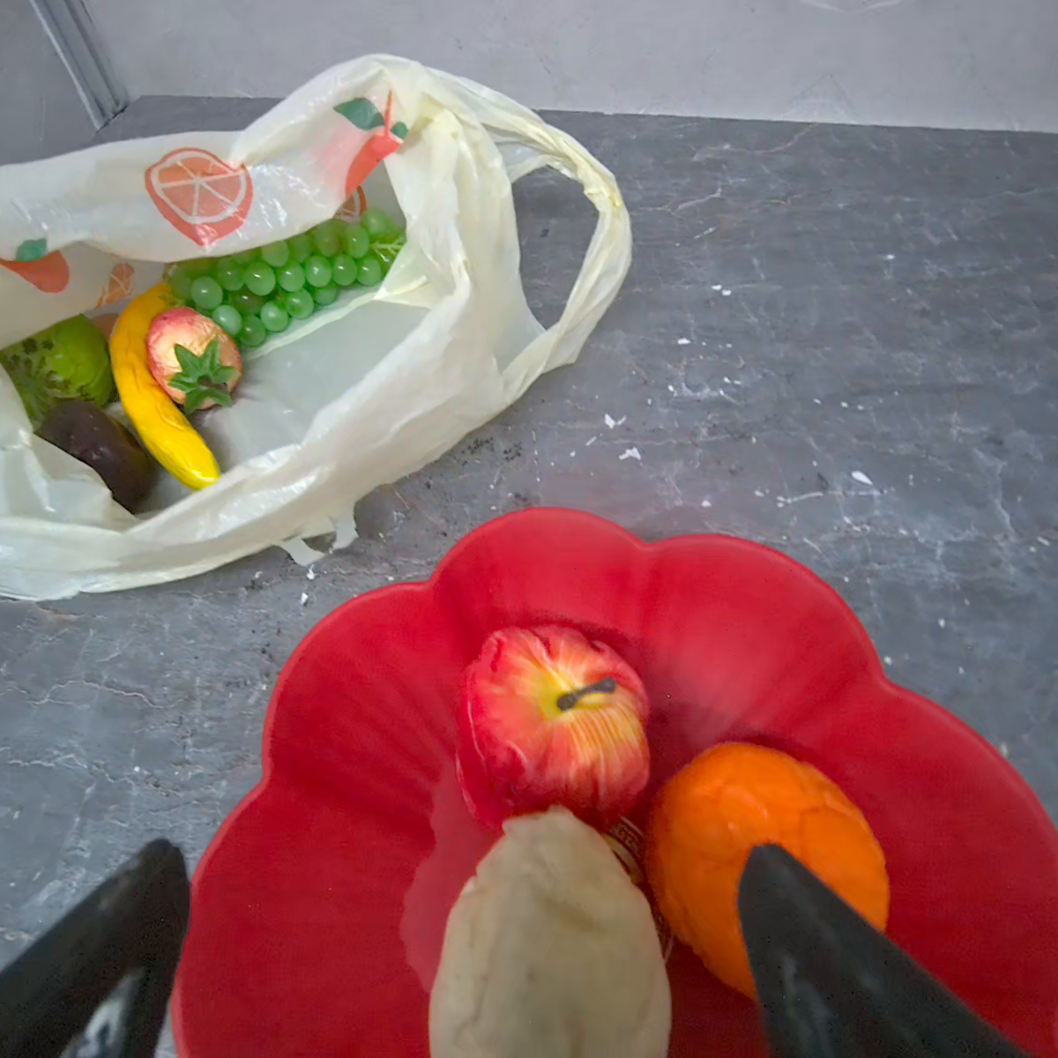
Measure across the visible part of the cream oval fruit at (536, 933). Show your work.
Actual size ≈ 5.8 cm
Edges: (445, 933), (657, 933)
Size in pixels = 657 − 445 = 212 px
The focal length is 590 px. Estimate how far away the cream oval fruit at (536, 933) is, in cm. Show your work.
Distance from the camera = focal length × actual size ÷ size in pixels = 590 × 5.8 ÷ 212 = 16.1 cm
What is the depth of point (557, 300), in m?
0.393
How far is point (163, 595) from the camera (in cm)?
30.6
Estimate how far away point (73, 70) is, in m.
0.657
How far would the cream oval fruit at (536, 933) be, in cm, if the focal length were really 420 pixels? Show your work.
Distance from the camera = focal length × actual size ÷ size in pixels = 420 × 5.8 ÷ 212 = 11.5 cm
